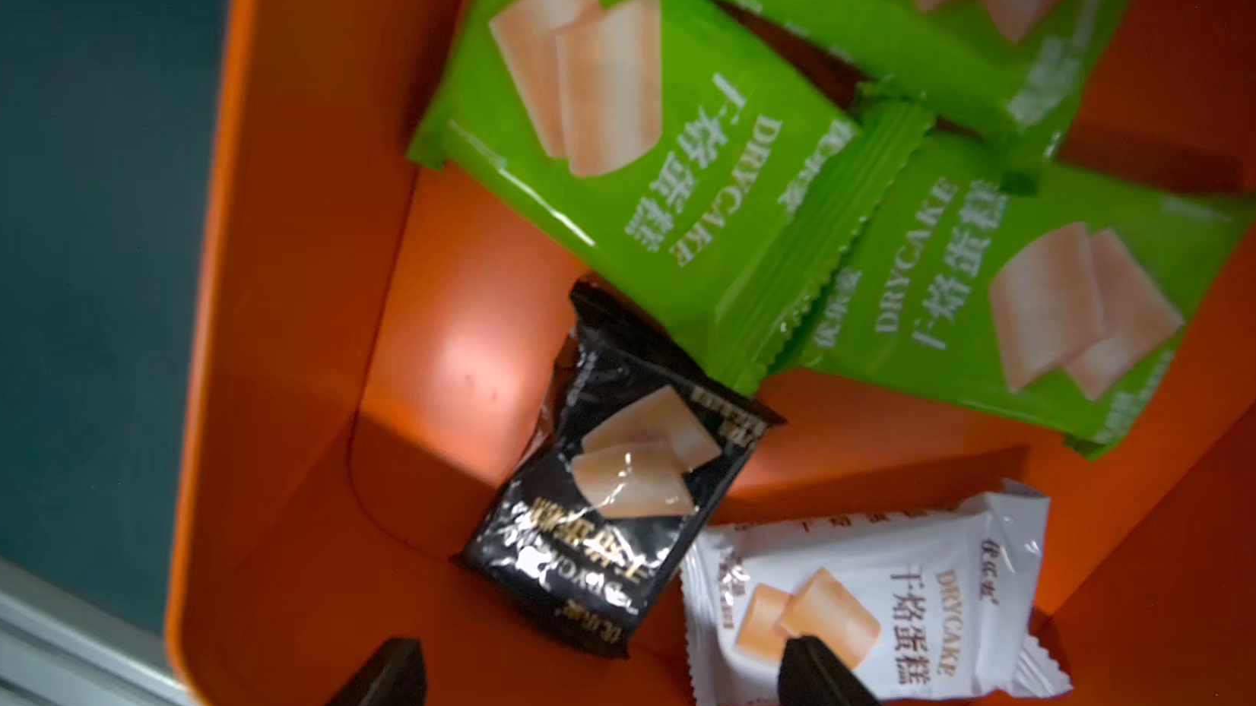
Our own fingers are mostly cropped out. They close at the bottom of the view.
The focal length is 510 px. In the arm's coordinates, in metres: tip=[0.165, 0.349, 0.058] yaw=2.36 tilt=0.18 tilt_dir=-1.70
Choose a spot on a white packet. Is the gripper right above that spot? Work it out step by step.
White packet: pixel (872, 607)
Going straight down, the gripper lands at: (592, 584)
Offset right in the picture ≈ 0.065 m
Offset up in the picture ≈ -0.004 m
Picture right, in the arm's axes = (cos(yaw), sin(yaw)) = (cos(2.36), sin(2.36)) = (-0.710, 0.704)
Picture up, in the arm's axes = (-sin(yaw), cos(yaw)) = (-0.704, -0.710)
Move = offset right × picture right + offset up × picture up = 0.065 × (-0.710, 0.704) + (-0.004) × (-0.704, -0.710) = (-0.043, 0.049) m
New position = tip + move = (0.165, 0.349) + (-0.043, 0.049) = (0.122, 0.398) m
Length of the move = √((-0.043)² + 0.049²) = 0.065 m
Lined up (within 0.02 m)? 0.065 ≥ 0.02, so no
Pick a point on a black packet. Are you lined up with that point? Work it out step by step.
Black packet: pixel (617, 489)
Going straight down, the gripper lands at: (592, 584)
Offset right in the picture ≈ 0.006 m
Offset up in the picture ≈ 0.024 m
Picture right, in the arm's axes = (cos(yaw), sin(yaw)) = (cos(2.36), sin(2.36)) = (-0.710, 0.704)
Picture up, in the arm's axes = (-sin(yaw), cos(yaw)) = (-0.704, -0.710)
Move = offset right × picture right + offset up × picture up = 0.006 × (-0.710, 0.704) + 0.024 × (-0.704, -0.710) = (-0.021, -0.013) m
New position = tip + move = (0.165, 0.349) + (-0.021, -0.013) = (0.144, 0.336) m
Length of the move = √((-0.021)² + (-0.013)²) = 0.025 m
Lined up (within 0.02 m)? 0.025 ≥ 0.02, so no
